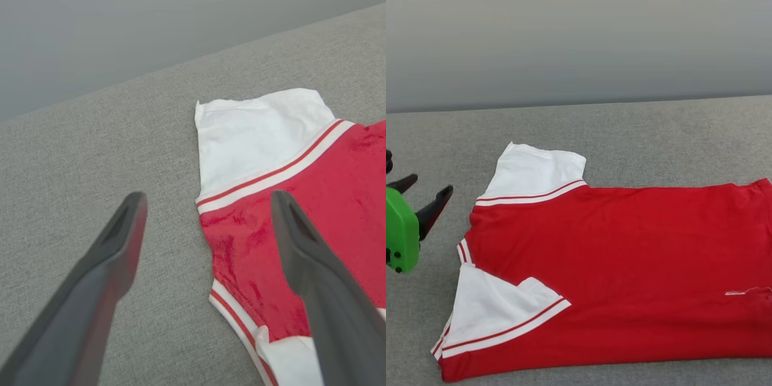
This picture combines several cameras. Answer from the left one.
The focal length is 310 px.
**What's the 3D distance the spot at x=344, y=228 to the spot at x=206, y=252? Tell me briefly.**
4.4 inches

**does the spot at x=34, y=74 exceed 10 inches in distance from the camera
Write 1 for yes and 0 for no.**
1

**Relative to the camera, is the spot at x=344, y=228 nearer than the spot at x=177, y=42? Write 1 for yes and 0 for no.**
1

